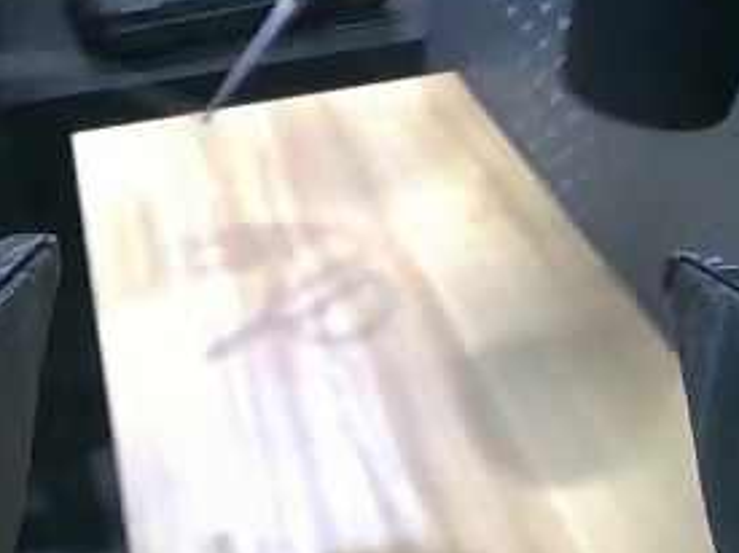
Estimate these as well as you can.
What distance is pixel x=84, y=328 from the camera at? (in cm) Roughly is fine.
The camera is 111cm from pixel x=84, y=328.

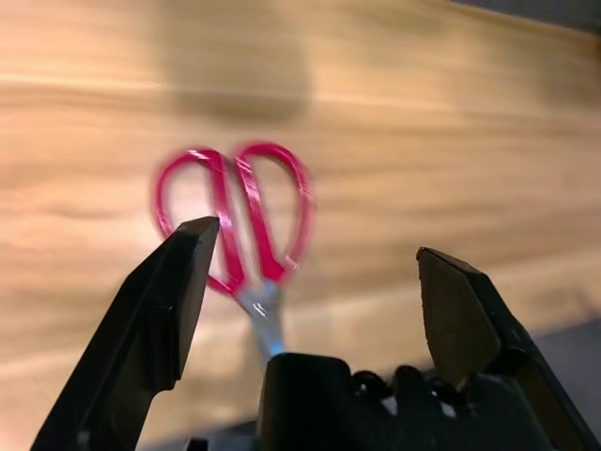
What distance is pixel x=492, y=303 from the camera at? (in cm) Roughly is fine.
The camera is 9cm from pixel x=492, y=303.

